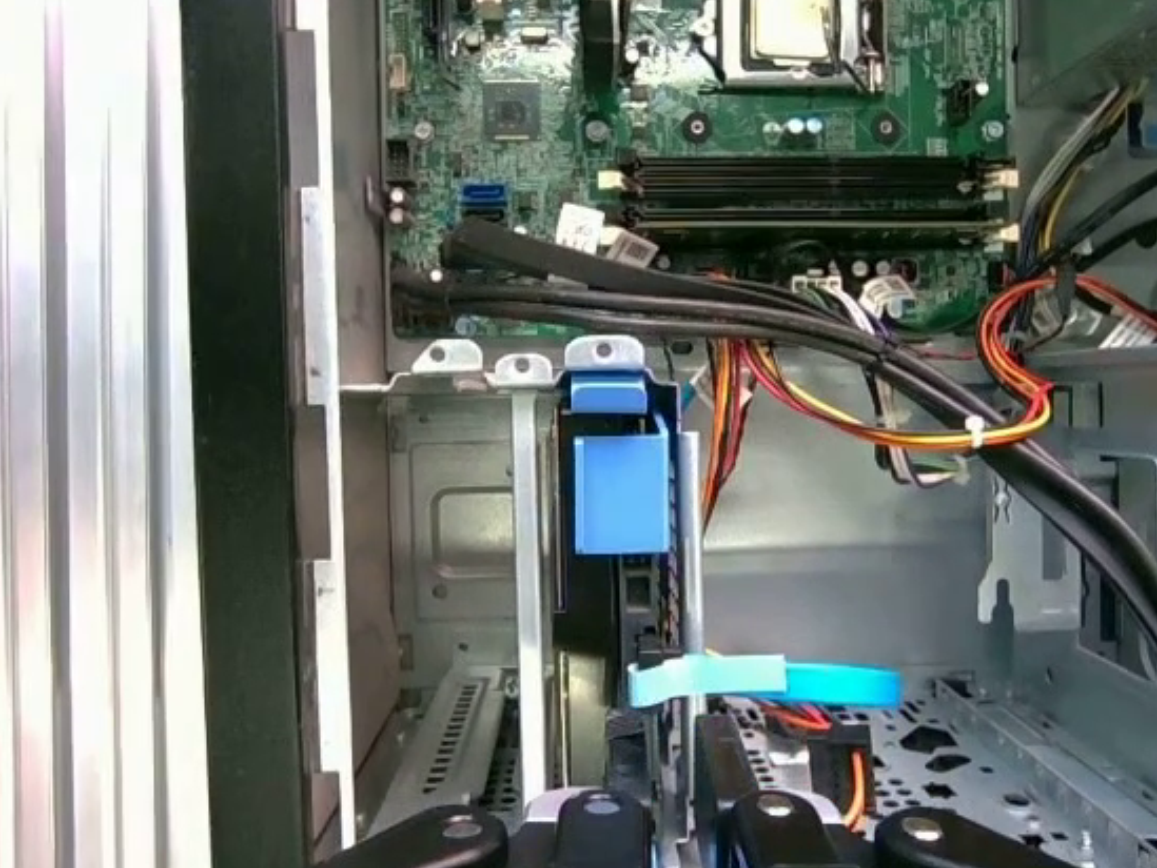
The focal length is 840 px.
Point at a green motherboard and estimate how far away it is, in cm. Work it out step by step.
Position in the image: (498, 110)
Edge pixels: (386, 86), (1004, 86)
Apparent span = 1004 - 386 = 618 px
Physical span ≈ 24.2 cm
Distance from the camera = focal length × physical span / apparent span = 840 × 24.2 / 618 = 32.9 cm
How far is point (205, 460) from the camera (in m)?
0.162
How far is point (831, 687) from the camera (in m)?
0.182
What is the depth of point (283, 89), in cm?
16.4
